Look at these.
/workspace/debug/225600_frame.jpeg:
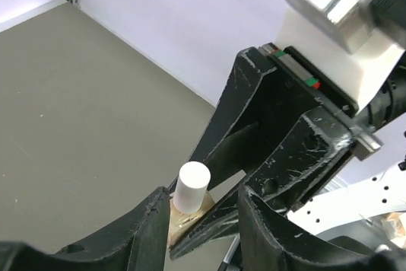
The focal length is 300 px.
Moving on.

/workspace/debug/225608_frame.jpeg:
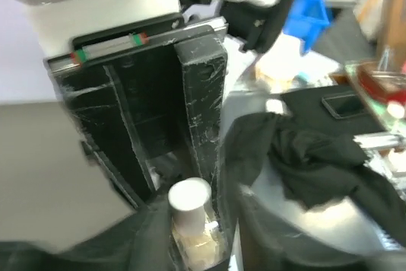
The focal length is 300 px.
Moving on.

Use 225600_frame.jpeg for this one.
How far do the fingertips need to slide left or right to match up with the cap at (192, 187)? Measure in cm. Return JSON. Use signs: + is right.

{"right_cm": -0.5}

